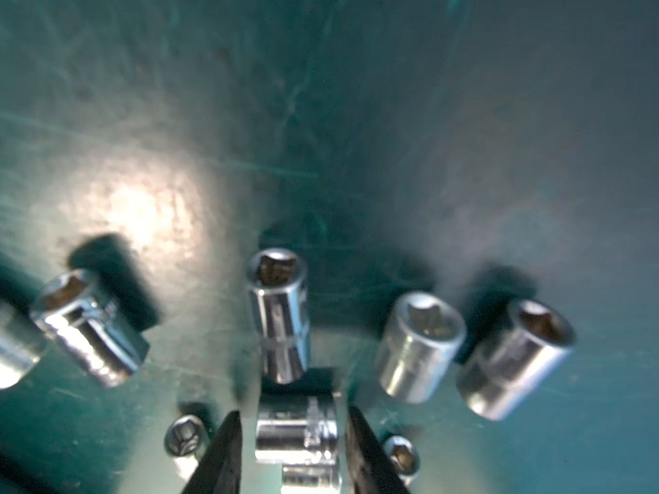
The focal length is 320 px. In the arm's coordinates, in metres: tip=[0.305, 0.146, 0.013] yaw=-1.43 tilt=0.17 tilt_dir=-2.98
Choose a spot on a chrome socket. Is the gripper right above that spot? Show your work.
Chrome socket: at (295, 431)
Spot straight below the gripper: (287, 443)
Gap right in the image ≈ 0.002 m
Gap up in the image ≈ 0.016 m
Image right, in the arm's axes = (cos(yaw), sin(yaw)) = (cos(-1.43), sin(-1.43)) = (0.140, -0.990)
Image up, in the arm's axes = (-sin(yaw), cos(yaw)) = (0.990, 0.140)
Move = gap right × image right + gap up × image up = 0.002 × (0.140, -0.990) + 0.016 × (0.990, 0.140) = (0.016, 0.000) m
New position = tip + move = (0.305, 0.146) + (0.016, 0.000) = (0.321, 0.146) m
Distance to move = √(0.016² + 0.000²) = 0.016 m
Lined up (within 0.02 m)? 0.016 < 0.02, so yes
